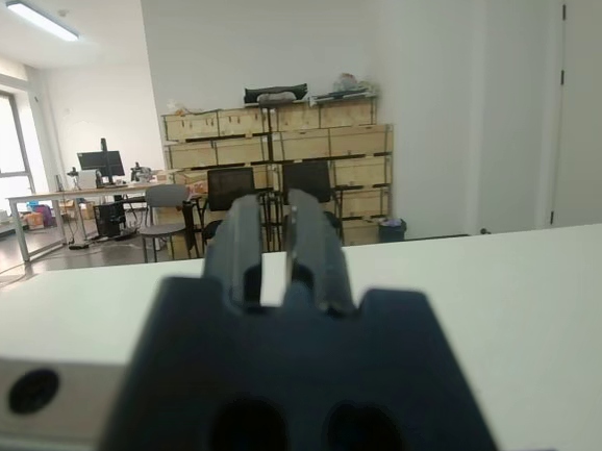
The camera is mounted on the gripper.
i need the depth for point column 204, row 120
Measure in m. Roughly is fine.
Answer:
2.81 m or so.
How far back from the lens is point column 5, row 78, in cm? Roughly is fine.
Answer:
Looks like 403 cm.
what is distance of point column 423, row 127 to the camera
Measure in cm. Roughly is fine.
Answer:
Roughly 258 cm.
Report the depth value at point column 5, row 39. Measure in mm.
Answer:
Somewhere near 3607 mm.
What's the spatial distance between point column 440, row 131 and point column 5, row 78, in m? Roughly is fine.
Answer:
The distance is about 5.77 m.
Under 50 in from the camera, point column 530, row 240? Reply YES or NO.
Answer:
YES
